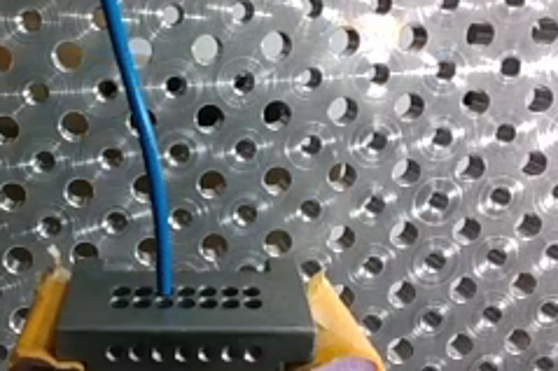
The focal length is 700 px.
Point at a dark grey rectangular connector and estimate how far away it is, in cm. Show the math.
Position in the image: (232, 323)
Endpoints: (61, 316), (309, 316)
Span in pixels = 309 - 61 = 248 px
Physical span ~ 4.3 cm
Depth = focal length * physical span / span in pixels = 700 * 4.3 / 248 = 12.1 cm
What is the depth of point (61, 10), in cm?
19.6
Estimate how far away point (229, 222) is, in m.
0.22
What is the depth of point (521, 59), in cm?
21.1
